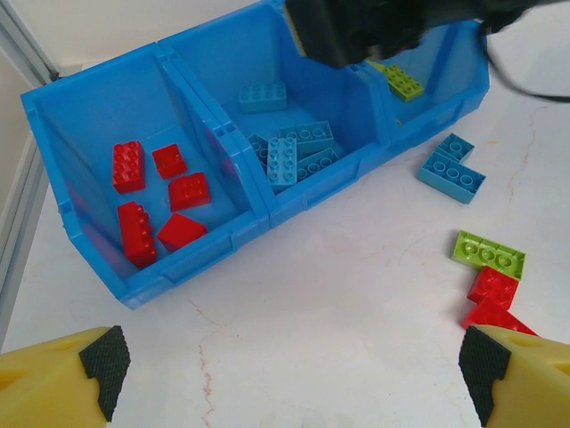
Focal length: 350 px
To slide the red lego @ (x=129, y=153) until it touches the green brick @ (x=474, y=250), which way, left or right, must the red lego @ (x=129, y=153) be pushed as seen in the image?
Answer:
right
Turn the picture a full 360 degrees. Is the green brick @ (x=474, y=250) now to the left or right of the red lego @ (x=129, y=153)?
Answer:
right
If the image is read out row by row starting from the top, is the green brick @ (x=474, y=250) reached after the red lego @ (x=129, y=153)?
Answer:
yes
